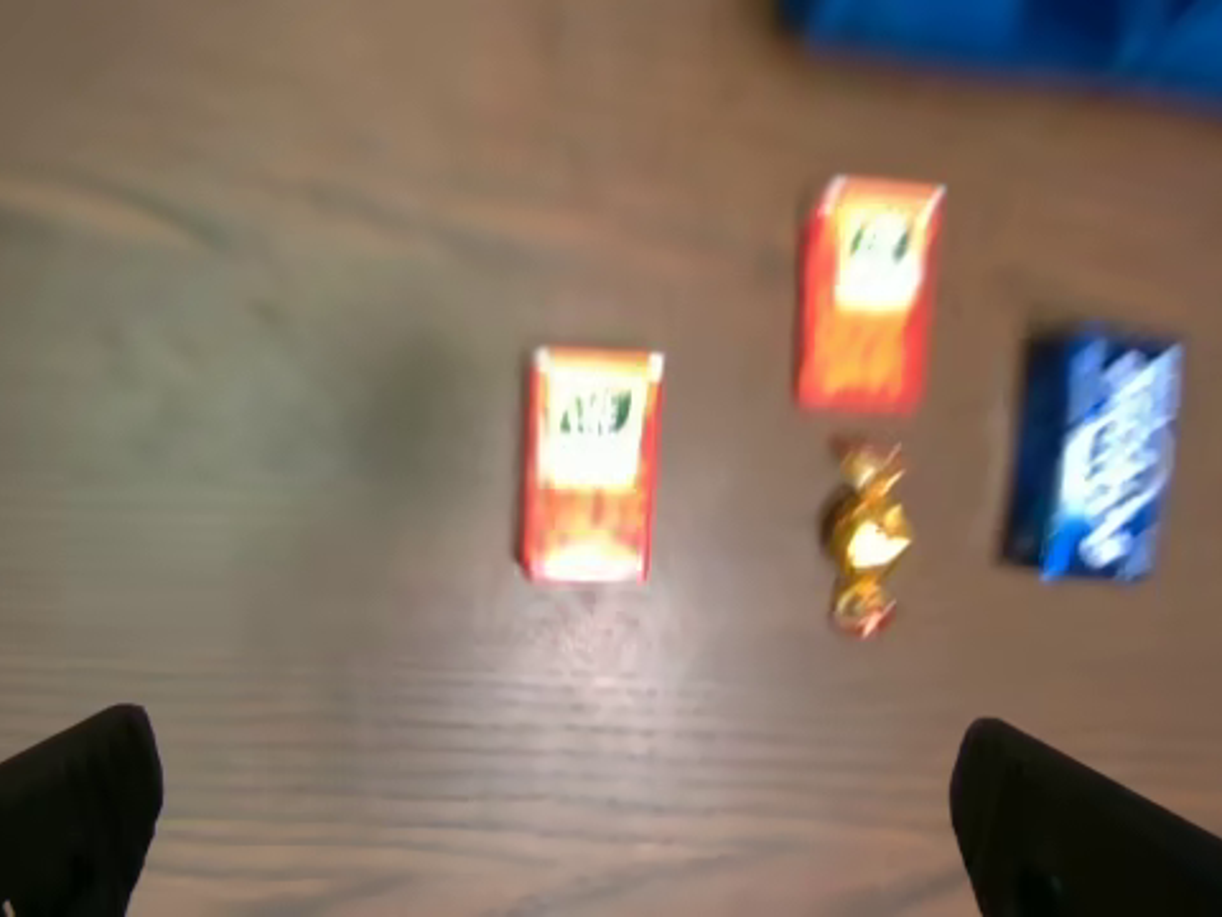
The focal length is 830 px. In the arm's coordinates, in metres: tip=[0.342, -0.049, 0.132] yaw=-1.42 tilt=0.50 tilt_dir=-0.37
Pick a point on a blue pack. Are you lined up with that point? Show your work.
Blue pack: pixel (1098, 457)
Spot straight below the gripper: (441, 564)
Gap right in the picture ≈ 0.191 m
Gap up in the picture ≈ 0.033 m
Picture right, in the arm's axes = (cos(yaw), sin(yaw)) = (cos(-1.42), sin(-1.42)) = (0.150, -0.989)
Picture up, in the arm's axes = (-sin(yaw), cos(yaw)) = (0.989, 0.150)
Move = gap right × picture right + gap up × picture up = 0.191 × (0.150, -0.989) + 0.033 × (0.989, 0.150) = (0.061, -0.184) m
Target = tip + move = (0.342, -0.049) + (0.061, -0.184) = (0.403, -0.233) m
Length of the move = √(0.061² + (-0.184)²) = 0.194 m
Lined up (within 0.02 m)? 0.194 ≥ 0.02, so no
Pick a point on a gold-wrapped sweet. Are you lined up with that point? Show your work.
Gold-wrapped sweet: pixel (869, 531)
Spot straight below the gripper: (441, 564)
Gap right in the picture ≈ 0.129 m
Gap up in the picture ≈ 0.010 m
Picture right, in the arm's axes = (cos(yaw), sin(yaw)) = (cos(-1.42), sin(-1.42)) = (0.150, -0.989)
Picture up, in the arm's axes = (-sin(yaw), cos(yaw)) = (0.989, 0.150)
Move = gap right × picture right + gap up × picture up = 0.129 × (0.150, -0.989) + 0.010 × (0.989, 0.150) = (0.029, -0.126) m
Target = tip + move = (0.342, -0.049) + (0.029, -0.126) = (0.371, -0.175) m
Length of the move = √(0.029² + (-0.126)²) = 0.129 m
Lined up (within 0.02 m)? 0.129 ≥ 0.02, so no
